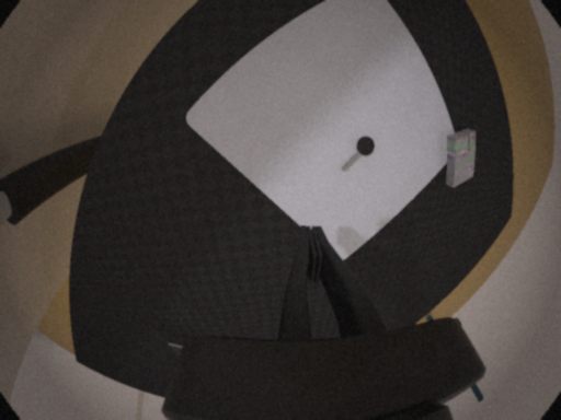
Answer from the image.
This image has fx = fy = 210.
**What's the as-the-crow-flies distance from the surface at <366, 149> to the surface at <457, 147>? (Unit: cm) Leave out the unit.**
16.5

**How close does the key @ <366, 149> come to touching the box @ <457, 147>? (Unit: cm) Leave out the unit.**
14.5

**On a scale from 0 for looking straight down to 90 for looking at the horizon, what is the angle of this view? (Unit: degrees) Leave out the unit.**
29

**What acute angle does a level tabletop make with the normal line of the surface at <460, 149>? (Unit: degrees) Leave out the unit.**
88

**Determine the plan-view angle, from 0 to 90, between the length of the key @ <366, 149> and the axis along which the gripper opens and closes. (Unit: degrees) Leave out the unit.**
56

